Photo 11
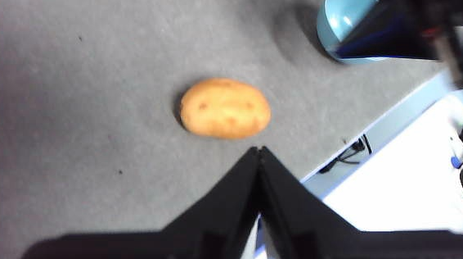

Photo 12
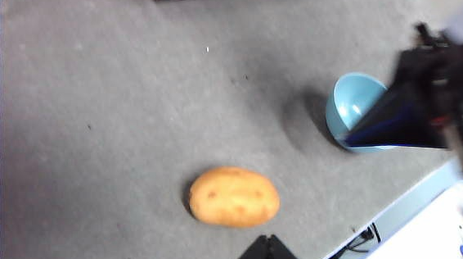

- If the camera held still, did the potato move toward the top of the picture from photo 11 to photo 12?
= no
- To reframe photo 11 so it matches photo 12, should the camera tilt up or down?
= up
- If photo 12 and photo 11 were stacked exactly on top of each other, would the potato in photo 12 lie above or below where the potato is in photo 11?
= below
